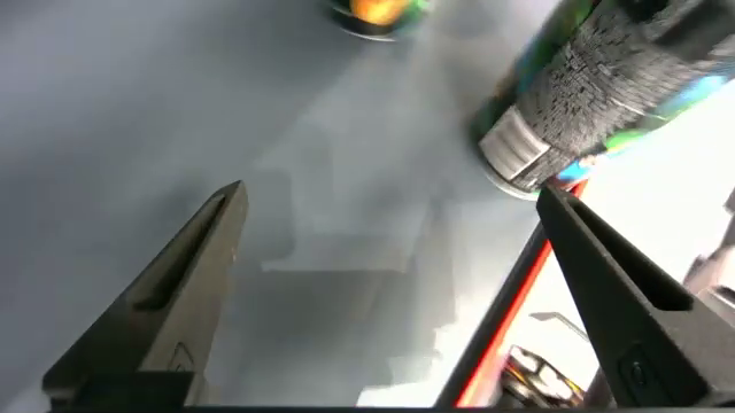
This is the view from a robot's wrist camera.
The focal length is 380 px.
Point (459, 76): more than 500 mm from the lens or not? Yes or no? No
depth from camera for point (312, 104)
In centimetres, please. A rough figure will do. Approximately 21 cm.
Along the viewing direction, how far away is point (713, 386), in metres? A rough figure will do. 0.06 m or so.
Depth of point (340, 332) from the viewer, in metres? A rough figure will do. Approximately 0.17 m.
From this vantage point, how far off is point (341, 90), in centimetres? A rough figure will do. About 21 cm from the camera.
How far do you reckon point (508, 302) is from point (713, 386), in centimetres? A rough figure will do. Around 12 cm, point to point.
